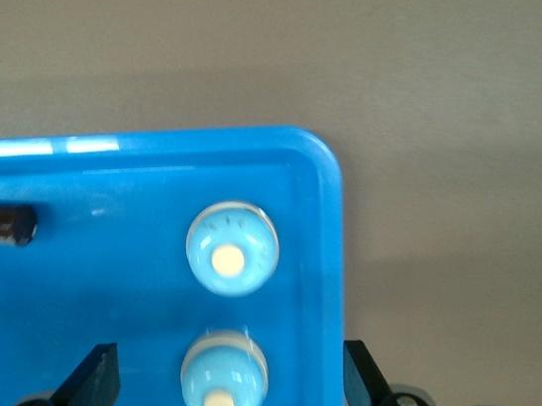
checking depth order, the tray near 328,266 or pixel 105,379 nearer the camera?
Pixel 105,379
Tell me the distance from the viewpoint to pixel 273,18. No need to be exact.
Around 262mm
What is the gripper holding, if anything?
Nothing
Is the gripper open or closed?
The gripper is open, with its two black fingers spread apart.
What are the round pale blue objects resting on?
They are in a bright blue tray on a plain greyish-brown surface.
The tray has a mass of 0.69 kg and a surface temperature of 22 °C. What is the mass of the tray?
0.69 kg
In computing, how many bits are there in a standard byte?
Eight bits
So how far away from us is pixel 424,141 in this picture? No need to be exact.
Around 273mm
